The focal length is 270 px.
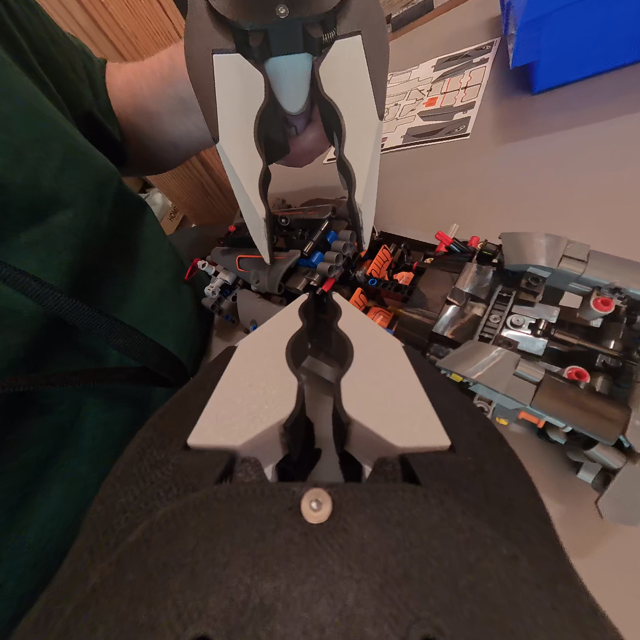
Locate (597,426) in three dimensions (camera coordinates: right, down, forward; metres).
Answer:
(0.091, 0.035, 0.088)

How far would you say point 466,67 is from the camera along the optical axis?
0.280m

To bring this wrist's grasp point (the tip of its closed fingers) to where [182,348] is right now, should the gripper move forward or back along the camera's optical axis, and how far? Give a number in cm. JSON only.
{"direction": "forward", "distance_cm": 6.3}

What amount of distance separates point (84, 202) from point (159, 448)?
20.2cm

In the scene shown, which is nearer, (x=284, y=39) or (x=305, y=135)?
(x=284, y=39)

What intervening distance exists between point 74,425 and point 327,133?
0.231 meters

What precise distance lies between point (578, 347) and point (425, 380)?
2.90 inches

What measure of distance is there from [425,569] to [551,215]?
0.681 feet

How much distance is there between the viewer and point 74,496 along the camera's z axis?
14.8cm

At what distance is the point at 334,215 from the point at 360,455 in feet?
0.426

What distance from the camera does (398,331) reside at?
130 millimetres

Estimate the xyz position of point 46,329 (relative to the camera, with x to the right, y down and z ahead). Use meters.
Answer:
(-0.148, 0.005, 0.146)

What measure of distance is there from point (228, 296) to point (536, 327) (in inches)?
7.19

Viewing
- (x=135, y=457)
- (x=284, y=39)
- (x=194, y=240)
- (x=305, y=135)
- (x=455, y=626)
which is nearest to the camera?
(x=455, y=626)

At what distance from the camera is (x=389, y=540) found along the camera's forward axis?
0.148 feet

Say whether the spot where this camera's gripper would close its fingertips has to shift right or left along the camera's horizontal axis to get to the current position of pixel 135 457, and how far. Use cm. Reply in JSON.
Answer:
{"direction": "left", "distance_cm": 4.2}

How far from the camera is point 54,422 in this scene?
14.6cm

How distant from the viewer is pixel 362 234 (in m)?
0.148

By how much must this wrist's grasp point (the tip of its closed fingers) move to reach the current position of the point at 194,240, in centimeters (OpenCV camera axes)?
(-22.3, -12.7, 32.4)

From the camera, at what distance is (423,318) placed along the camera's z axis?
12.5 cm

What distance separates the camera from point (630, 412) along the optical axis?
88 mm

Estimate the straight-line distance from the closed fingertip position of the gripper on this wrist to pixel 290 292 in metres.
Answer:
0.018

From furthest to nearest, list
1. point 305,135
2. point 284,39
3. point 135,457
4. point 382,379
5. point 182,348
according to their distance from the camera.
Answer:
point 182,348
point 305,135
point 284,39
point 382,379
point 135,457

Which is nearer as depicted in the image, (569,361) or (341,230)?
(569,361)

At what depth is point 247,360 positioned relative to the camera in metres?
0.087

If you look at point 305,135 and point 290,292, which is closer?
point 290,292

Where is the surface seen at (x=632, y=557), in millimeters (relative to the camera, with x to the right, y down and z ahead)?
(111, 84, 95)
